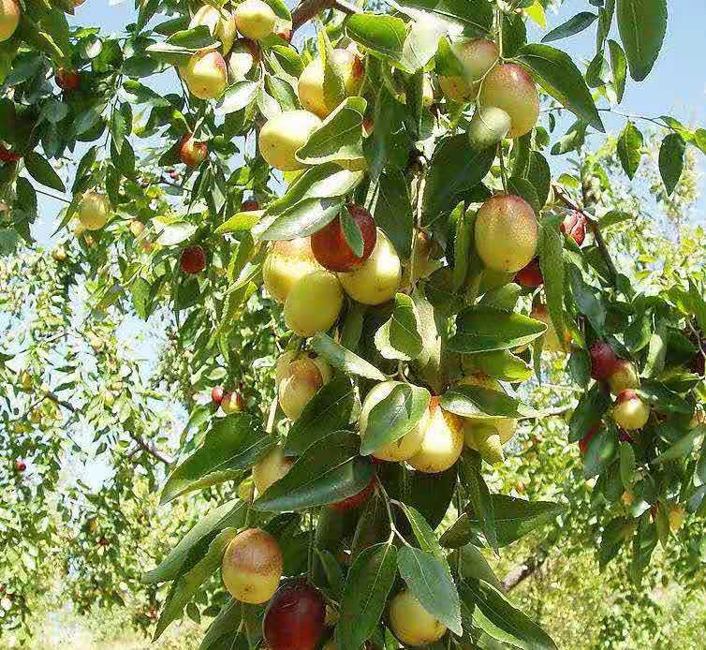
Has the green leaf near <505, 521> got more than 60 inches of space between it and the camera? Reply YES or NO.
NO.
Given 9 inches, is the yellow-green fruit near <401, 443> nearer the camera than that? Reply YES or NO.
NO.
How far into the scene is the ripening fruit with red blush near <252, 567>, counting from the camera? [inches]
21.1 inches, roughly.
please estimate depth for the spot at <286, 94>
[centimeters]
Looks like 75.5 centimeters.
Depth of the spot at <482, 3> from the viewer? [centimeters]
Its depth is about 55.9 centimeters.
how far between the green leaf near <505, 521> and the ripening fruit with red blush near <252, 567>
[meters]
They're about 0.123 meters apart.
